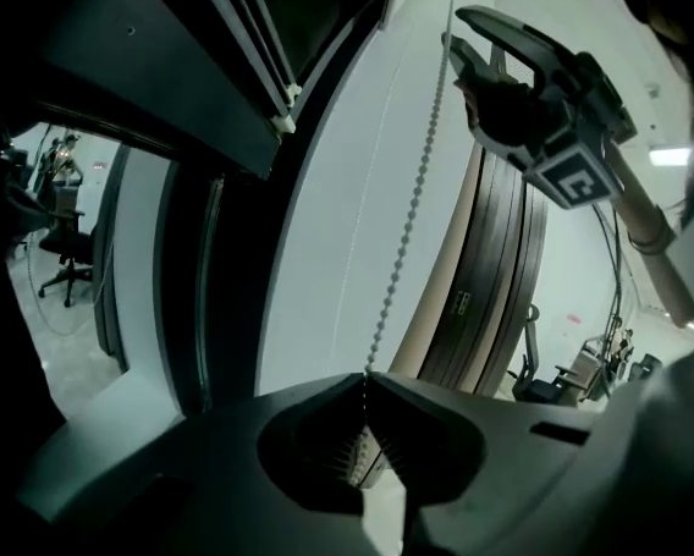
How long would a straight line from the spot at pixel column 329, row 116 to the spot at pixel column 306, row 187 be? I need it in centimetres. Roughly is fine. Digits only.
12

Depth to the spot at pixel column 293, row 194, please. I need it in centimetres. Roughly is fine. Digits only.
26

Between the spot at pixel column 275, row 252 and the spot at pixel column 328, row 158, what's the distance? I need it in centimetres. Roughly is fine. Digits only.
16

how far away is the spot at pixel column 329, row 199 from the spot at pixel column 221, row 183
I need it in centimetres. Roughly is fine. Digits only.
17

